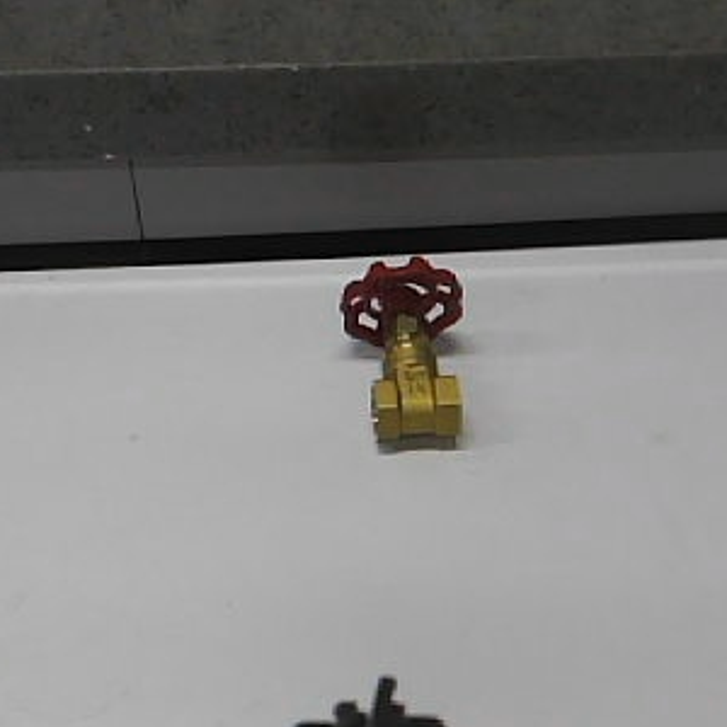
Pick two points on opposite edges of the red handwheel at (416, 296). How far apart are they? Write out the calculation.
Physical size ~ 4.9 cm
Edge pixels: (343, 310), (459, 288)
Size in the image = sqrt((459 - 343)**2 + (310 - 288)**2) = 118 px
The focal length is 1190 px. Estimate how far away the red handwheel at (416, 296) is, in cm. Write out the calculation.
Distance = focal length * physical size / size in the image = 1190 * 4.9 / 118 = 49.4 cm
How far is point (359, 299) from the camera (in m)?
0.49
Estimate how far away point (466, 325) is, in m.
0.53
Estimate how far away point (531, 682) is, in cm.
40.1
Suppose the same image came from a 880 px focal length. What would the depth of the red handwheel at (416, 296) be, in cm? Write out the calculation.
Distance = focal length * physical size / size in the image = 880 * 4.9 / 118 = 36.5 cm
